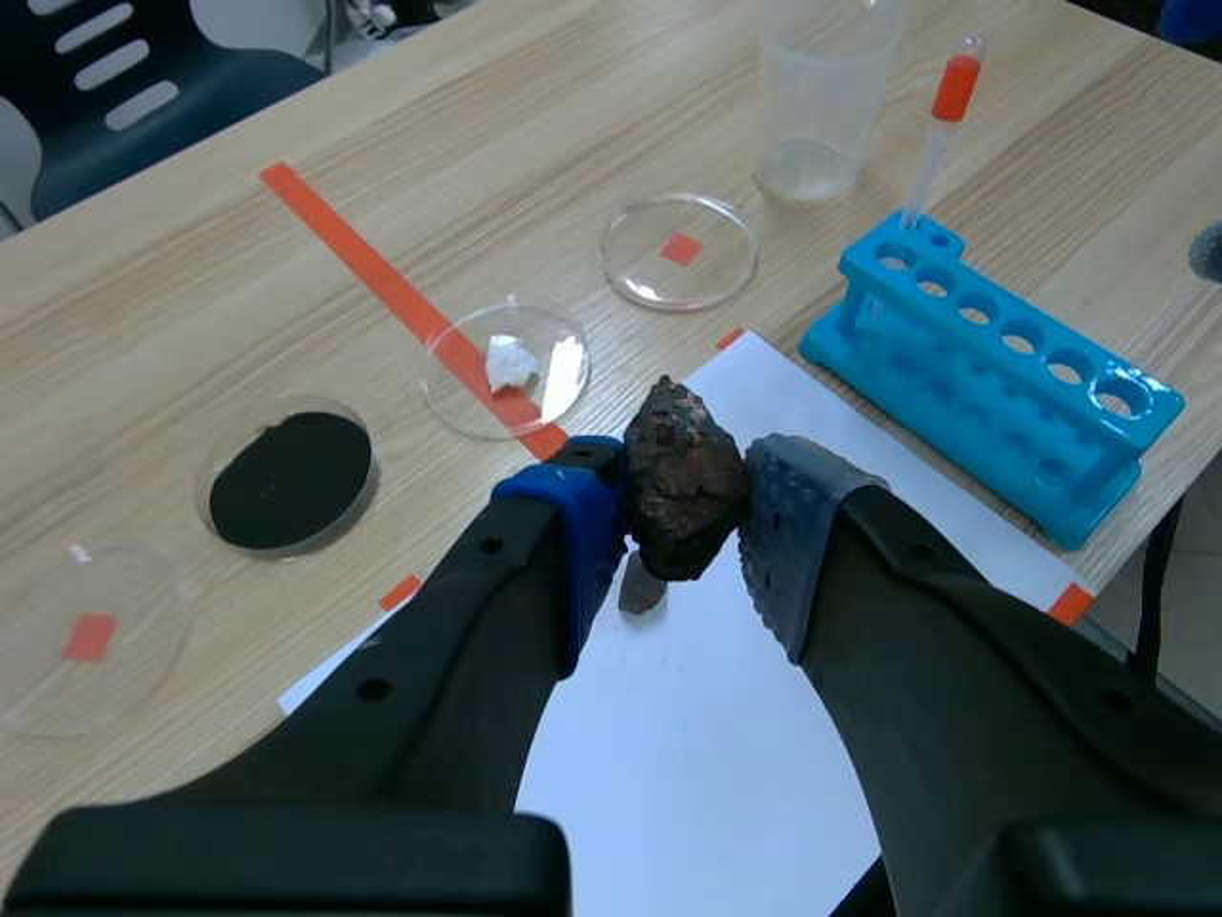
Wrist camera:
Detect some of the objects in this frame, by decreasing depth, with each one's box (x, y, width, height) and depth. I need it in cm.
- dark plastic chair: [0, 0, 325, 220], 93.9 cm
- clear petri dish: [601, 193, 157, 118], 44.1 cm
- clear petri dish: [420, 298, 170, 141], 39.9 cm
- white chunk: [485, 334, 55, 60], 38.6 cm
- clear plastic cup: [756, 0, 149, 203], 37.6 cm
- clear petri dish: [195, 395, 185, 165], 36.8 cm
- clear petri dish: [0, 544, 189, 192], 33.3 cm
- blue test tube rack: [800, 214, 384, 334], 32.1 cm
- small gray stone: [619, 550, 47, 65], 31.7 cm
- white paper sheet: [517, 334, 558, 583], 29.5 cm
- plastic pipette: [899, 34, 86, 195], 27.3 cm

